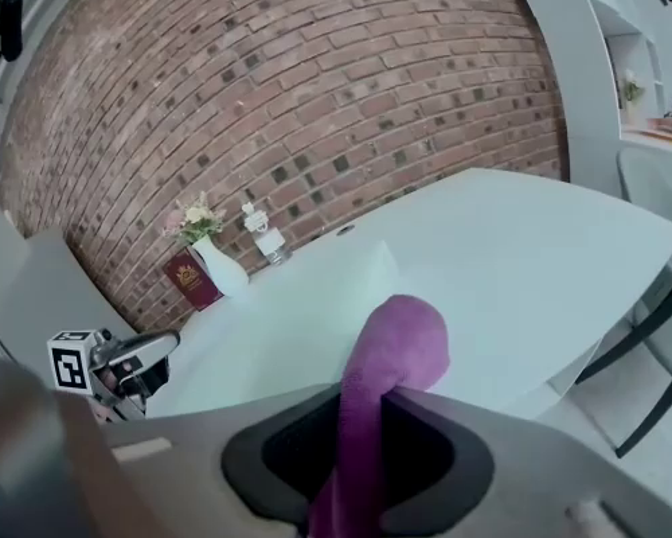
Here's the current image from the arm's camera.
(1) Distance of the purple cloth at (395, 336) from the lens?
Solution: Roughly 10.2 cm.
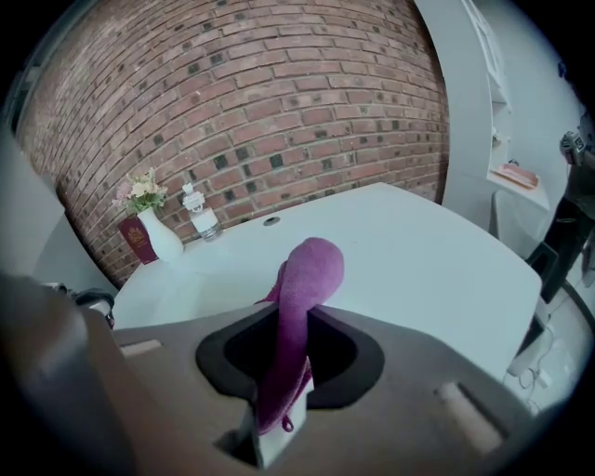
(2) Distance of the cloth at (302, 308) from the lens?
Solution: Roughly 9.1 cm.
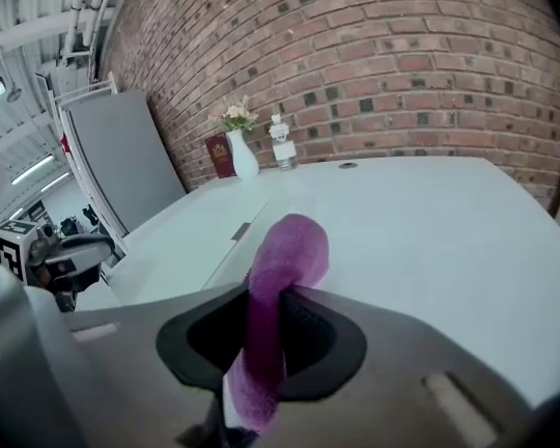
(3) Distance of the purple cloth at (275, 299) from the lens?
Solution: Roughly 9.4 cm.
